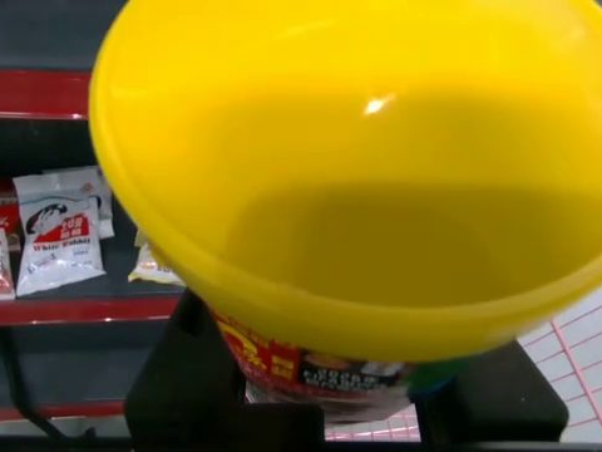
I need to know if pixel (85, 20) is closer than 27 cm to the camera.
No

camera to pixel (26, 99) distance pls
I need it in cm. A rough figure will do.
About 34 cm

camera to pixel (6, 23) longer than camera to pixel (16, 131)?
No

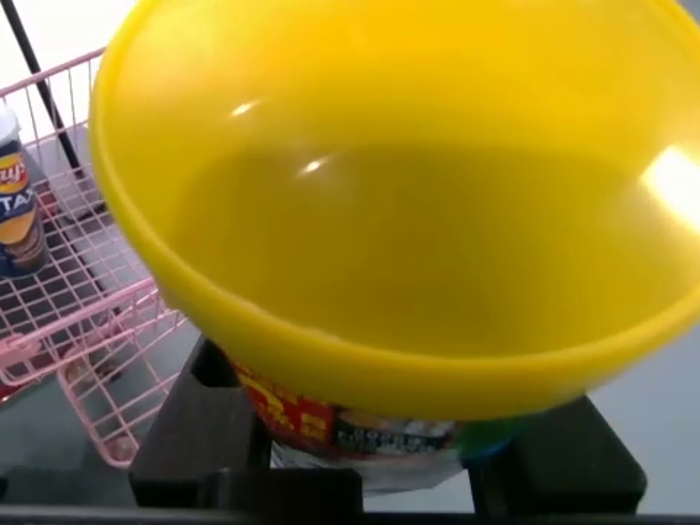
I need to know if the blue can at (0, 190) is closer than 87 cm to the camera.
Yes

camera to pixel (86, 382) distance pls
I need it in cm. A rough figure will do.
About 93 cm

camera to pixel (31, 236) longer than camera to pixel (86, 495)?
No

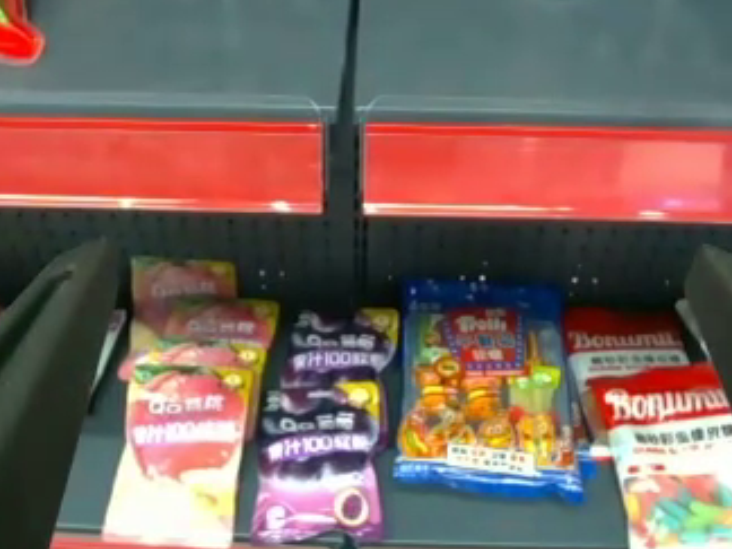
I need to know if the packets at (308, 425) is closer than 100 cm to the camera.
Yes

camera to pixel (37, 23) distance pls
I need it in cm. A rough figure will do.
About 39 cm

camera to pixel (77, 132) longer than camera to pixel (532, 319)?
No

